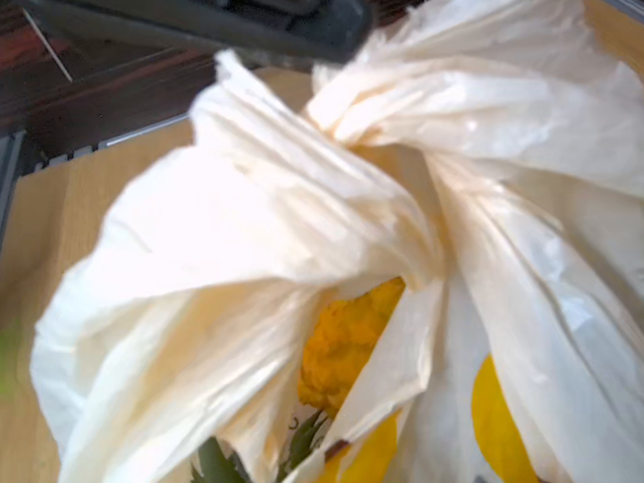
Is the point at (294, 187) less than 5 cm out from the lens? no
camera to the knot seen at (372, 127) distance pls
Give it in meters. 0.10 m
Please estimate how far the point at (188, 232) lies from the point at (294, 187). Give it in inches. 1 in
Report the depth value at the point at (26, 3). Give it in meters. 0.12 m
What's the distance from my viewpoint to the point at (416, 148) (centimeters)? 10 cm
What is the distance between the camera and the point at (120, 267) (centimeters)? 10 cm
